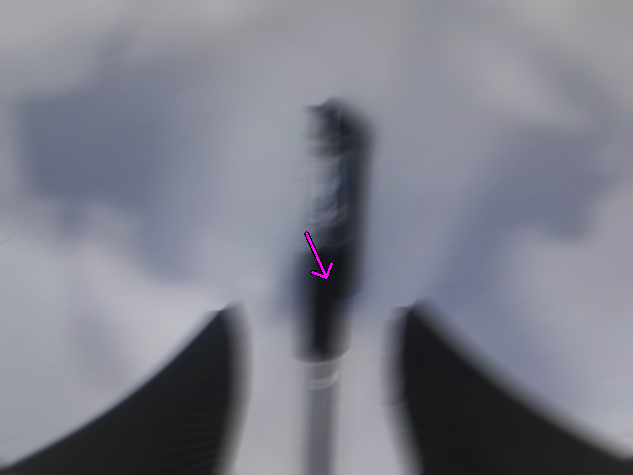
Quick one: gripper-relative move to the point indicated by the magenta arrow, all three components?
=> 0.3 centimeters to the right, then 0.6 centimeters up, then 1.1 centimeters forward.
